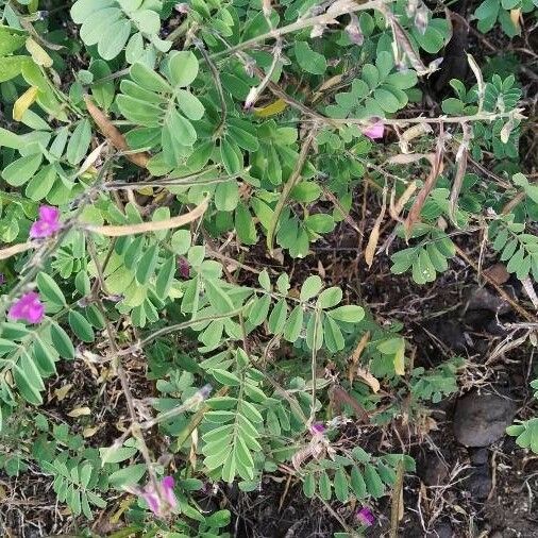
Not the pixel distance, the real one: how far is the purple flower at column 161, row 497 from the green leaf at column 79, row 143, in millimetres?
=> My estimate is 131 millimetres.
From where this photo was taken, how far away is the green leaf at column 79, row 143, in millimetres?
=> Maybe 429 millimetres.
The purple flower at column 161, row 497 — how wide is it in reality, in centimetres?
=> Probably around 1.2 centimetres.
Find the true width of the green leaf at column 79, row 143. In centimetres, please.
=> It's about 0.7 centimetres across.
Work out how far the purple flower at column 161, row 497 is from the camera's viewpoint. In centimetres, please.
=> Maybe 36.7 centimetres.
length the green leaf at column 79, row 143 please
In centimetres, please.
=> I'd put the green leaf at column 79, row 143 at 1.6 centimetres.
